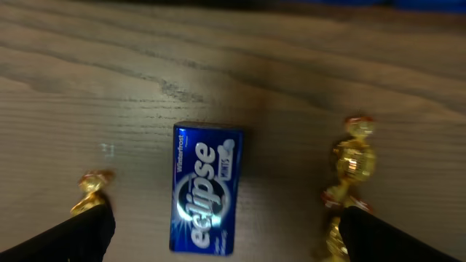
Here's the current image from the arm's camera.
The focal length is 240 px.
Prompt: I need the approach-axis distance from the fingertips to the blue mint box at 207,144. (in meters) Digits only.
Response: 0.038

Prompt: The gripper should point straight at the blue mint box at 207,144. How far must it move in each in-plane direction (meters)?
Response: left 0.014, up 0.007

